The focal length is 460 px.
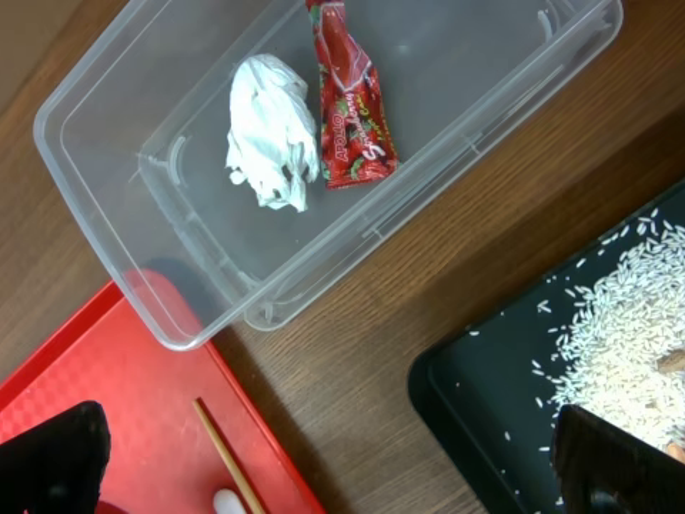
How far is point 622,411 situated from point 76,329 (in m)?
0.415

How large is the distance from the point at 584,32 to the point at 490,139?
0.084 metres

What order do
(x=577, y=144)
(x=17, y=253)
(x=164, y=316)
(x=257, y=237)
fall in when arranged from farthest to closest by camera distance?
(x=17, y=253) → (x=257, y=237) → (x=577, y=144) → (x=164, y=316)

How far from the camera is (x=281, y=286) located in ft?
0.887

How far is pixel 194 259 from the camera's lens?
1.163 feet

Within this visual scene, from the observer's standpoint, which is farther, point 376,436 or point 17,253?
point 17,253

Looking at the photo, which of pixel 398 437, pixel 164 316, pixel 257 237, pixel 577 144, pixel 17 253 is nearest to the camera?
pixel 164 316

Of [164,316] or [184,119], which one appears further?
[184,119]

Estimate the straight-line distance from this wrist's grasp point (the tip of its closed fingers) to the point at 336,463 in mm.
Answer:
268

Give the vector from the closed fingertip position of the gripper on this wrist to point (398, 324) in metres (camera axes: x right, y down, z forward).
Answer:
(0.042, 0.013, 0.230)

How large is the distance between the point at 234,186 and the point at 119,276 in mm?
121

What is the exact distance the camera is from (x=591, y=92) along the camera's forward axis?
29.1cm

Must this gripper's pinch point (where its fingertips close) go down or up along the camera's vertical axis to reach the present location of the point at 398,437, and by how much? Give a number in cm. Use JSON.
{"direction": "down", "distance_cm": 9.2}

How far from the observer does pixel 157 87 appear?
327mm

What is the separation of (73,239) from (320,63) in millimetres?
267

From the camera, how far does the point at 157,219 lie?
1.159 feet

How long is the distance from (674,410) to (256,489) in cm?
28.5

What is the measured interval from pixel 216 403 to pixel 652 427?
29.5 cm

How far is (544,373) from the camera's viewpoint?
297mm

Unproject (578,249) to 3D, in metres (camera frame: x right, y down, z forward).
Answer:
(0.148, -0.005, 0.293)

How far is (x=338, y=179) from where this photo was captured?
0.303 meters

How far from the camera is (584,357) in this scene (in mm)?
290

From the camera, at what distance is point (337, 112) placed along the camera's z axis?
12.45 inches

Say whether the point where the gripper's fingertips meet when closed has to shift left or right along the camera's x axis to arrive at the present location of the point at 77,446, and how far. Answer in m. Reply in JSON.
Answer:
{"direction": "left", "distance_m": 0.045}

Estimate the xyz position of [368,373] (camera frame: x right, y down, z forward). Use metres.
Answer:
(0.018, 0.083, 0.330)

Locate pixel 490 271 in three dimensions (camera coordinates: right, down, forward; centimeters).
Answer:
(9.7, 1.0, 30.8)

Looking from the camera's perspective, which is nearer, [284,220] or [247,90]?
[247,90]
